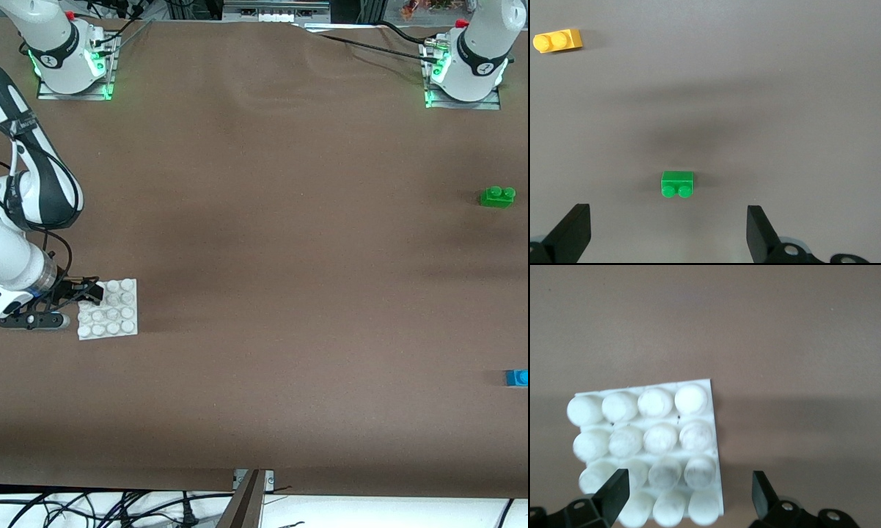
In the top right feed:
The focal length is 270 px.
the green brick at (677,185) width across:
6.3cm.
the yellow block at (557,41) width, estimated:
3.3cm.
